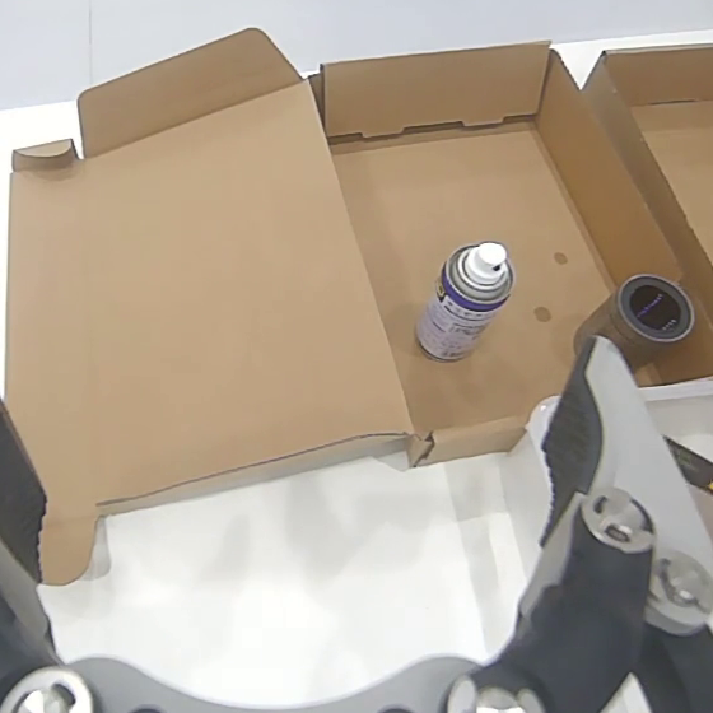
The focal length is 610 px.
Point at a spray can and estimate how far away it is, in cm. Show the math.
Position in the image: (461, 302)
Edges: (439, 289), (497, 314)
Apparent span = √((497 - 439)² + (314 - 289)²) = 63 px
True span ≈ 3.8 cm
Depth = focal length · true span / apparent span = 610 · 3.8 / 63 = 36.8 cm
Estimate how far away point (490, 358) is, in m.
0.455
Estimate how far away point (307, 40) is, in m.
1.779
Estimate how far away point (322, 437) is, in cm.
37.3
